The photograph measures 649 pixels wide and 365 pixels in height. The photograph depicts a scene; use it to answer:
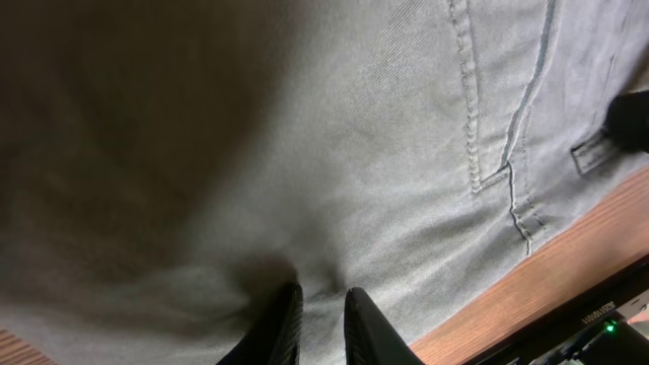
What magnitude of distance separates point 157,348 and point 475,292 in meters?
0.19

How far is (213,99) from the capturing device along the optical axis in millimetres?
87

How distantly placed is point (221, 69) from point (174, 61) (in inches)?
0.43

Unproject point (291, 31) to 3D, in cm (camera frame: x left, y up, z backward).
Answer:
(0.9, 3.9, -8.4)

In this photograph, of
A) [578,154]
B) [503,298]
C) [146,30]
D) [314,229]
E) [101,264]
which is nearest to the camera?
[146,30]

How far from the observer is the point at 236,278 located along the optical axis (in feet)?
0.39

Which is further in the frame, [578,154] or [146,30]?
[578,154]

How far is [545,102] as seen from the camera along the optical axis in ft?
0.52

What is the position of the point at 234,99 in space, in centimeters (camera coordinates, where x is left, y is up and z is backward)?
(2.5, 2.2, -8.9)

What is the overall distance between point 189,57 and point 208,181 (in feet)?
0.12

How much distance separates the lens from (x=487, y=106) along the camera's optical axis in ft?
0.45

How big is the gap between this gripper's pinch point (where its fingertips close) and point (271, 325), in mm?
29

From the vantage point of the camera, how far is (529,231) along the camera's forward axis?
21.2 cm

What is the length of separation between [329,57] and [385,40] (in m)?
0.02

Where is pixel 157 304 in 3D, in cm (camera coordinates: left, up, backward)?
(5.7, -4.1, -11.0)

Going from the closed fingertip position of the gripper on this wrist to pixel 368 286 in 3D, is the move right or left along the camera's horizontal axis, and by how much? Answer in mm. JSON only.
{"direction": "right", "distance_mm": 21}

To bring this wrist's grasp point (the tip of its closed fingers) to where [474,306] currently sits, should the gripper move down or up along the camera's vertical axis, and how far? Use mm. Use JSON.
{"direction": "down", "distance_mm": 67}

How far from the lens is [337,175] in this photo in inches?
4.66

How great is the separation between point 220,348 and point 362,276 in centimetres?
6.7

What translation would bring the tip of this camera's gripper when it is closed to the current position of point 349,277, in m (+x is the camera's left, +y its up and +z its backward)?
(-0.011, -0.008, -0.051)

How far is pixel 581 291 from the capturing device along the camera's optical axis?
1.189ft

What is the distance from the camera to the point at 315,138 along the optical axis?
10.6cm

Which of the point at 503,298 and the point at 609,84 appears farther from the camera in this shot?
the point at 503,298

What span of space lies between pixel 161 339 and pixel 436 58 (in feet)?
0.46

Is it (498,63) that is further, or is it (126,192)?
(498,63)

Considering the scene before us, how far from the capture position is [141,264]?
10.1 centimetres

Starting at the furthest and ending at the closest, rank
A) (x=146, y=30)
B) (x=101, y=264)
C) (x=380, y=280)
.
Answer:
(x=380, y=280) > (x=101, y=264) > (x=146, y=30)
